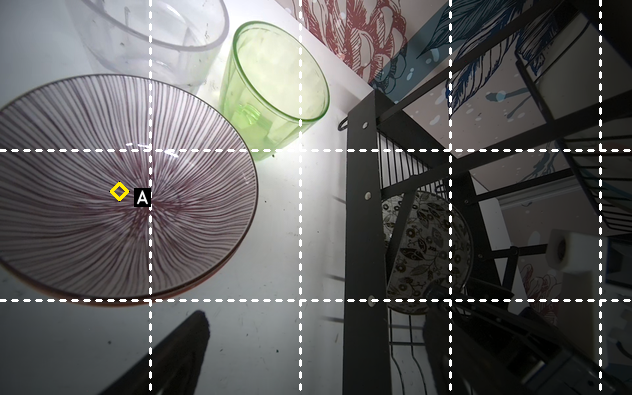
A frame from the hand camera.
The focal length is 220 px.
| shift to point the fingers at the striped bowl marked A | left 12 centimetres, then up 3 centimetres |
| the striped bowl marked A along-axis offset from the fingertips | 6 centimetres |
